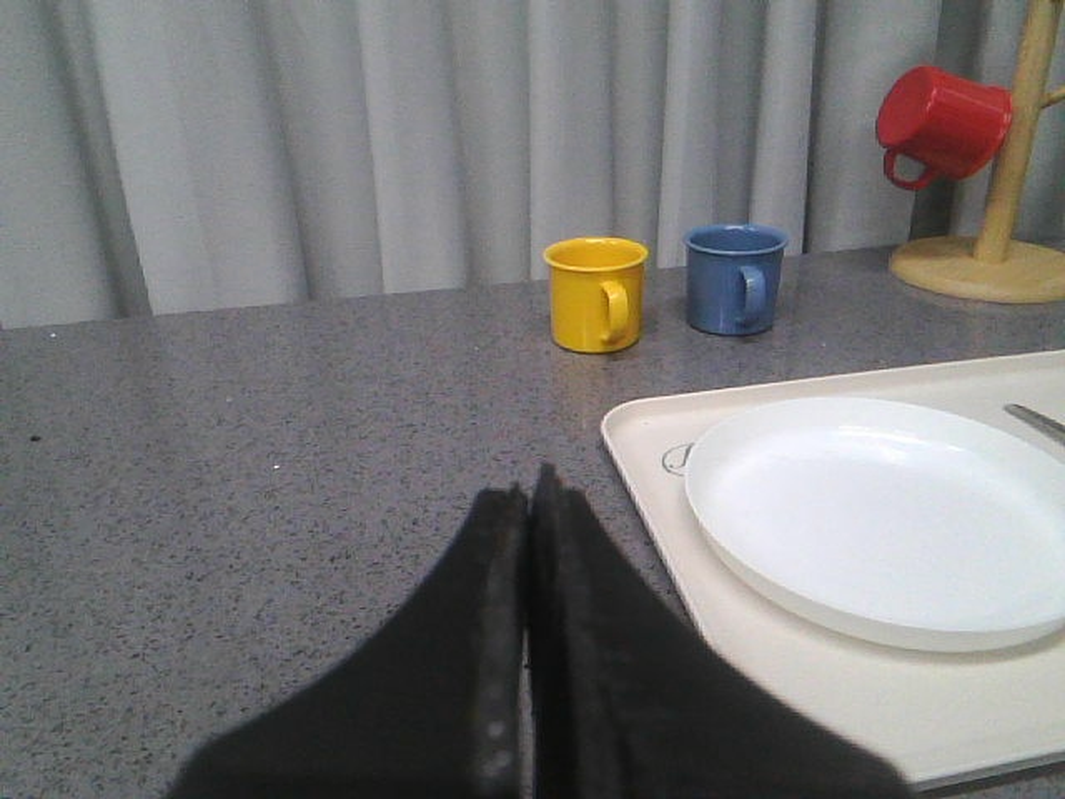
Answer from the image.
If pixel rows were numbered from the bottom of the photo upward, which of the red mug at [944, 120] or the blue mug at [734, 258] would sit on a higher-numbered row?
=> the red mug
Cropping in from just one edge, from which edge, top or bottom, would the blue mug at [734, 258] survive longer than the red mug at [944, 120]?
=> top
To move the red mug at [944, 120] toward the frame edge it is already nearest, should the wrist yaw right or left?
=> left
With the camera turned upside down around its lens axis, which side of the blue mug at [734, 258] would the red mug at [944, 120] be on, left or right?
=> left
